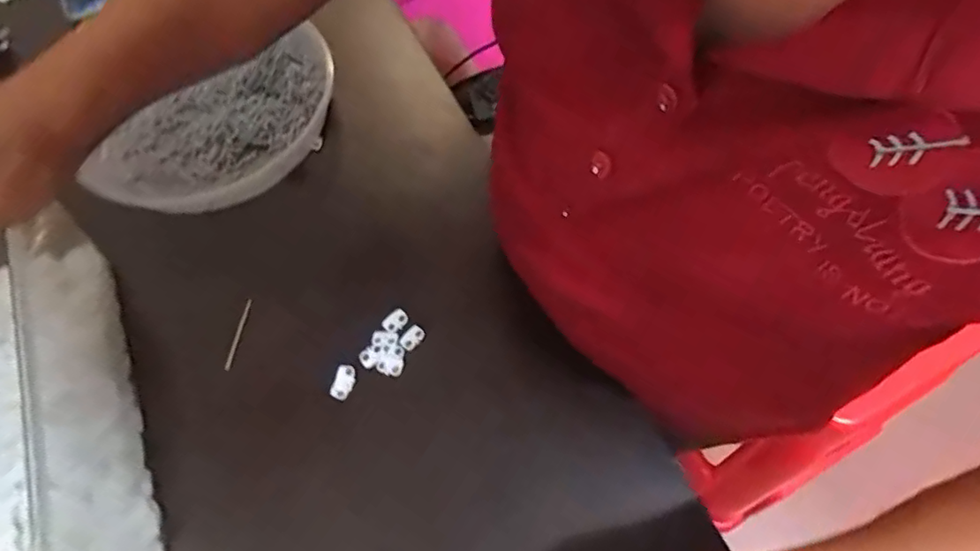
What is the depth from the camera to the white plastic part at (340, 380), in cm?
42.0
